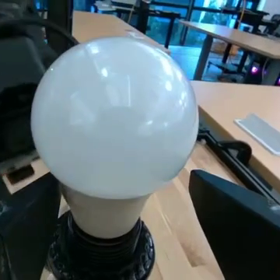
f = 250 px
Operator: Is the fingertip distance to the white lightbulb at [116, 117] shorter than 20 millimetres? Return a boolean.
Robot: false
